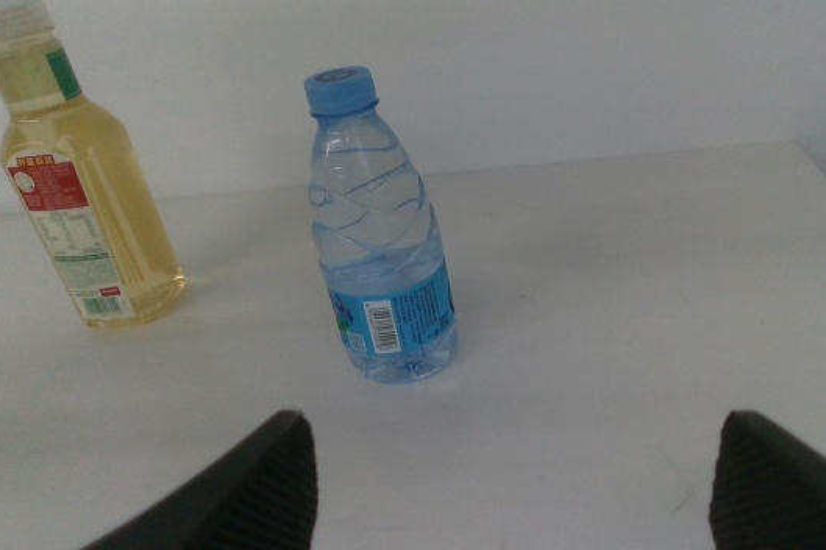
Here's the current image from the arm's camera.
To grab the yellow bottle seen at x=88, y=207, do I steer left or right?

left

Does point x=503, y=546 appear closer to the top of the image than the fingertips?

No.

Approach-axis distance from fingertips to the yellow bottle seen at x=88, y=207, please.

About 31.7 cm along the axis.

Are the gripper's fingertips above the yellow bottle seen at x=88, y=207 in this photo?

No.

